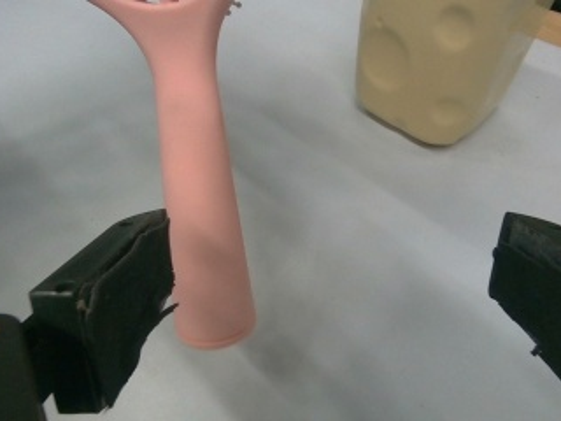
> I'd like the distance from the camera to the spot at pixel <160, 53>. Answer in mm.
The camera is 135 mm from the spot at pixel <160, 53>.
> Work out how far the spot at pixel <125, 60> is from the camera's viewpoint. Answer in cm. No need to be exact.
Maybe 32 cm.
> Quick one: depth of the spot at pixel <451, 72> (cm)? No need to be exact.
It's roughly 19 cm from the lens.
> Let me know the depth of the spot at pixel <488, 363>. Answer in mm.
It's 166 mm away.
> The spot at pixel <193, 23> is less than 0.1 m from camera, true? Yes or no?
no
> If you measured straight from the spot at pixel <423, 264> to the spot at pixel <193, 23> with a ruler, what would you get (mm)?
About 154 mm, straight-line.
